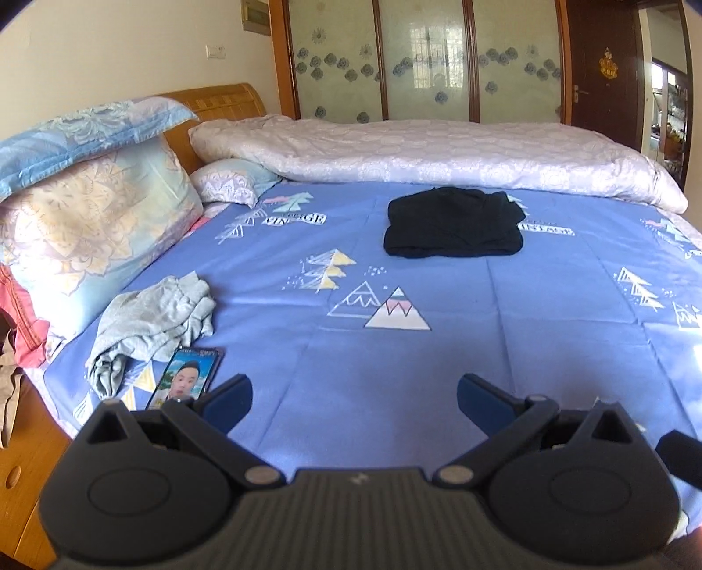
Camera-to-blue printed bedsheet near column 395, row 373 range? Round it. It's 0.36 meters away.
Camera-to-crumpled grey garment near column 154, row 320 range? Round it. It's 0.40 meters away.
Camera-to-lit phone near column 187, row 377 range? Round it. It's 0.36 meters away.
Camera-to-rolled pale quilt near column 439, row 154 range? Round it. It's 0.94 meters away.
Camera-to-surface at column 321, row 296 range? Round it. It's 0.50 meters away.
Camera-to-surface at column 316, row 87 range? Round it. It's 1.82 meters away.
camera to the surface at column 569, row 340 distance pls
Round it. Maybe 0.37 meters.
